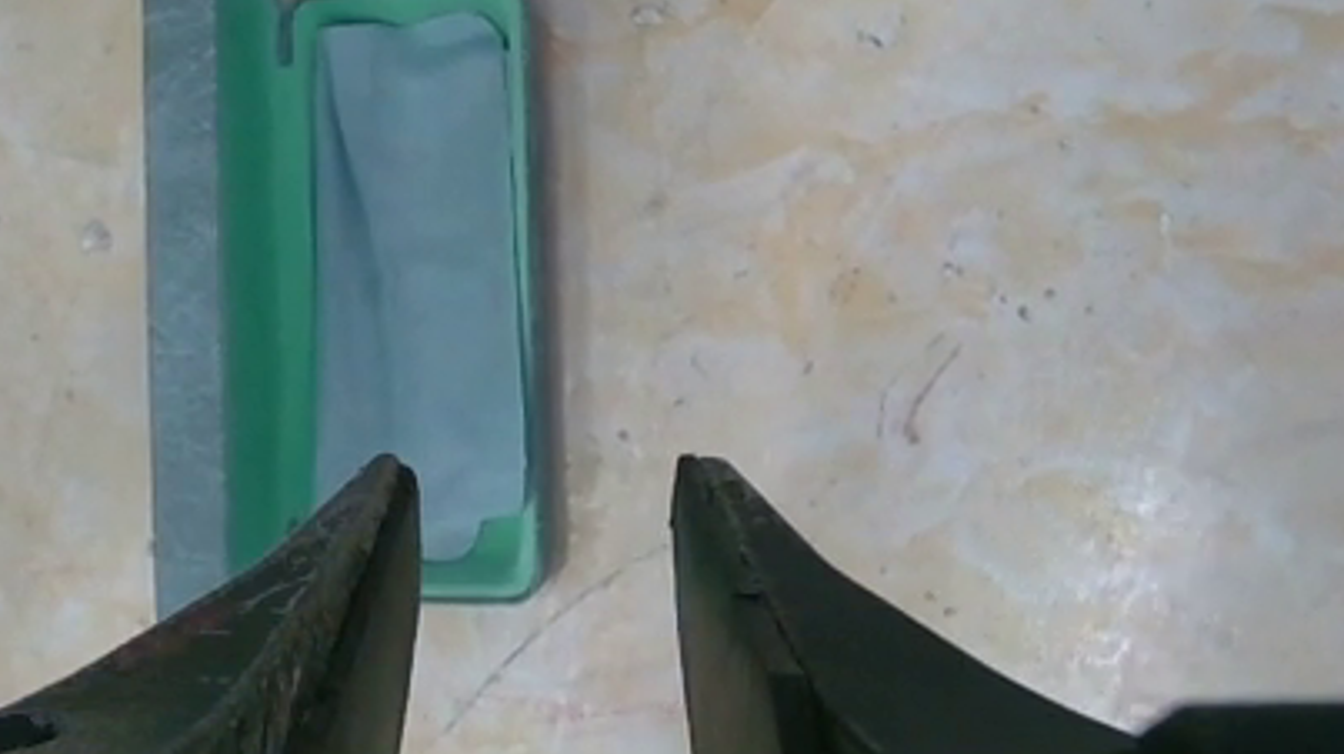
Operator: Does the light blue cloth located at (418, 225) have a width larger than 90 mm? Write 1 for yes and 0 for no.
Robot: 0
Operator: what is distance between the light blue cloth located at (418, 225) and the open case located at (348, 275)
(in mm) Number only.
Robot: 23
Operator: What's the real length of the light blue cloth located at (418, 225), longest dimension in mm? Number only.
Robot: 128
Operator: distance camera the open case located at (348, 275)
(in mm) Number only.
Robot: 345
